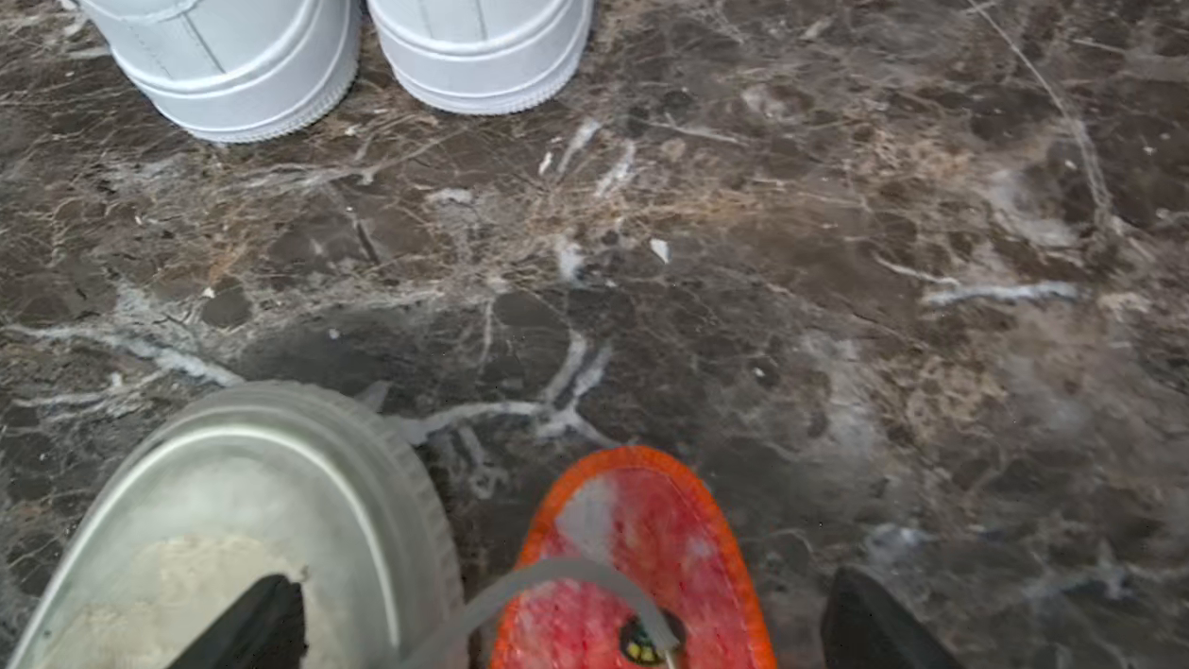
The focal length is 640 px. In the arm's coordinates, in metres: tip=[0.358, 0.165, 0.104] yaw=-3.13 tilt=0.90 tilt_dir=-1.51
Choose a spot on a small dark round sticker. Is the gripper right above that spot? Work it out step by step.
Small dark round sticker: at (637, 649)
Spot straight below the gripper: (581, 587)
Offset right in the picture ~ 0.015 m
Offset up in the picture ~ -0.014 m
Picture right, in the arm's axes = (cos(yaw), sin(yaw)) = (cos(-3.13), sin(-3.13)) = (-1.000, -0.012)
Picture up, in the arm's axes = (-sin(yaw), cos(yaw)) = (0.012, -1.000)
Move = offset right * picture right + offset up * picture up = 0.015 * (-1.000, -0.012) + (-0.014) * (0.012, -1.000) = (-0.015, 0.014) m
Goal = tip + move = (0.358, 0.165) + (-0.015, 0.014) = (0.343, 0.179) m
Length of the move = sqrt((-0.015)**2 + 0.014**2) = 0.021 m
Lined up (within 0.02 m)? 0.021 >= 0.02, so no
